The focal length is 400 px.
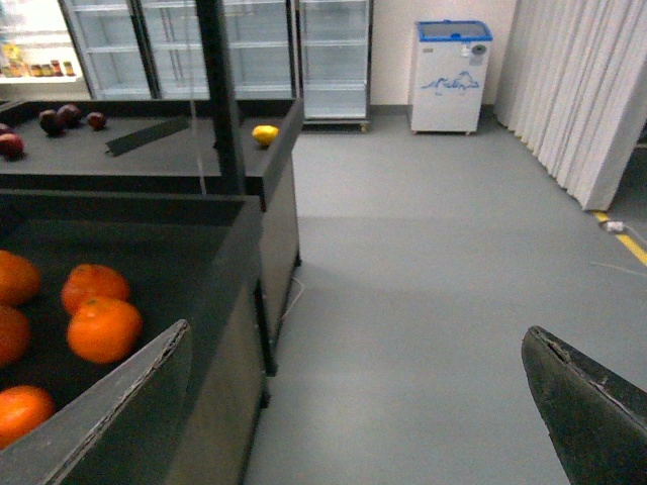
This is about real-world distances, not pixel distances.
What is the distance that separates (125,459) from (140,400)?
0.40 inches

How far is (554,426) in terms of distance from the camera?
0.088 m

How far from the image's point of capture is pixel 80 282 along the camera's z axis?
25.94 inches

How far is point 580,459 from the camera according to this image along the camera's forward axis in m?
0.081

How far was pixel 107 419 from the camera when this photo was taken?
0.220 ft

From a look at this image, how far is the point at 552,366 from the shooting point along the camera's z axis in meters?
0.088

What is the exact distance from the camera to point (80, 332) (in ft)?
1.869

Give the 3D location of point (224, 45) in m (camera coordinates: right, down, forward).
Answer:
(-0.191, -0.389, 0.772)

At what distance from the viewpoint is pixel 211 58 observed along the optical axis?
0.771 metres

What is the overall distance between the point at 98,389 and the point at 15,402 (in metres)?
0.554

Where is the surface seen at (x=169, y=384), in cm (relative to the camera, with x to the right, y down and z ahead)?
(-3.3, 2.9, 8.6)

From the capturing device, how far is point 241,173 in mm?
905

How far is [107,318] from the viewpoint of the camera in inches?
23.10

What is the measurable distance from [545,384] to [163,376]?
0.084 metres

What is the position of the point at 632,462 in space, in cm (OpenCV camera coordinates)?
(5.3, 3.7, 6.9)

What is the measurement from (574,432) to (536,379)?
0.014m
